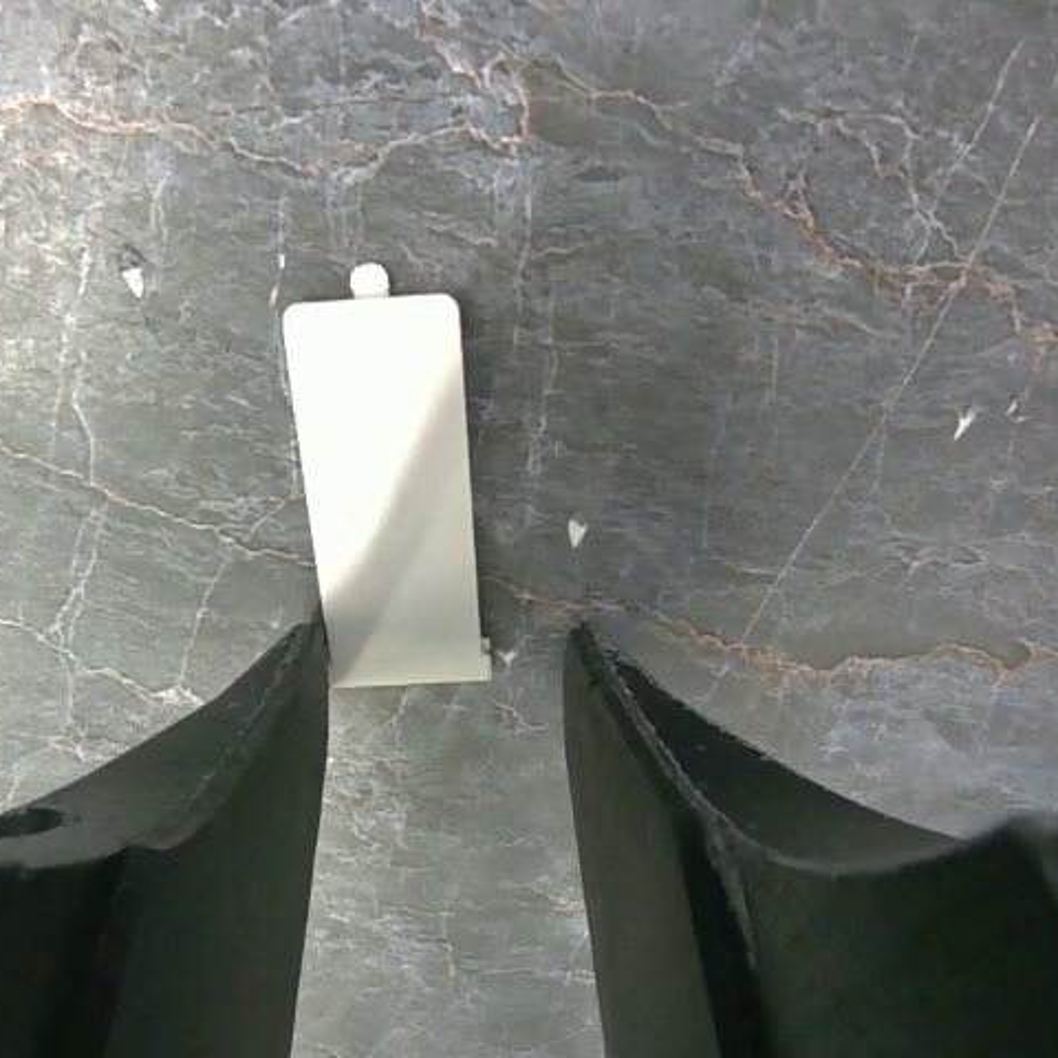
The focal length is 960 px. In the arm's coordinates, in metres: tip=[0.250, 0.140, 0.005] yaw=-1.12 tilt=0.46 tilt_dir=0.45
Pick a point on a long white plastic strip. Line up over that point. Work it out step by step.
Long white plastic strip: at (373, 347)
Spot straight below the gripper: (445, 634)
Error right in the image ≈ -0.010 m
Error up in the image ≈ 0.046 m
Image right, in the arm's axes = (cos(yaw), sin(yaw)) = (cos(-1.12), sin(-1.12)) = (0.436, -0.900)
Image up, in the arm's axes = (-sin(yaw), cos(yaw)) = (0.900, 0.436)
Move = error right × image right + error up × image up = -0.010 × (0.436, -0.900) + 0.046 × (0.900, 0.436) = (0.037, 0.029) m
Target = tip + move = (0.250, 0.140) + (0.037, 0.029) = (0.287, 0.169) m
Distance to move = √(0.037² + 0.029²) = 0.047 m
Lined up before moving (within 0.02 m)? 0.047 ≥ 0.02, so no
